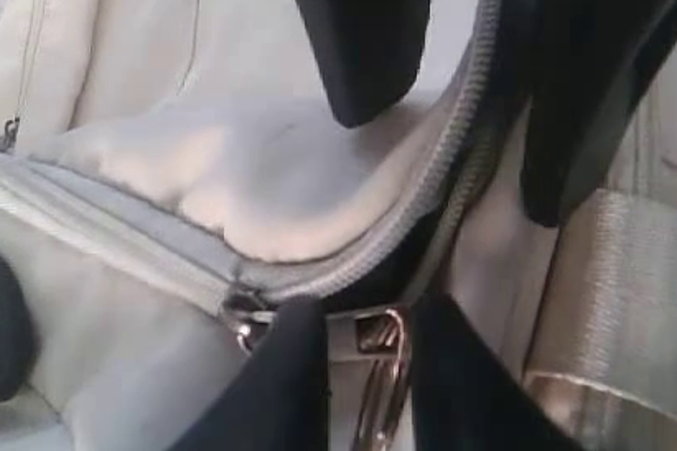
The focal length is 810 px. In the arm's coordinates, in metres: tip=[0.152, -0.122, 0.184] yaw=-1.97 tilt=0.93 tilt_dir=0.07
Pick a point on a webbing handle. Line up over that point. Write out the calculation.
Webbing handle: pixel (656, 331)
Spot straight below the gripper: (648, 445)
Error right in the image ≈ 0.032 m
Error up in the image ≈ 0.008 m
Image right, in the arm's axes = (cos(yaw), sin(yaw)) = (cos(-1.97), sin(-1.97)) = (-0.389, -0.921)
Image up, in the arm's axes = (-sin(yaw), cos(yaw)) = (0.921, -0.389)
Move = error right * image right + error up * image up = 0.032 * (-0.389, -0.921) + 0.008 * (0.921, -0.389) = (-0.005, -0.033) m
Goal = tip + move = (0.152, -0.122) + (-0.005, -0.033) = (0.147, -0.155) m
Distance to move = sqrt((-0.005)^2 + (-0.033)^2) = 0.033 m
Already lined up (within 0.02 m)? 0.033 >= 0.02, so no
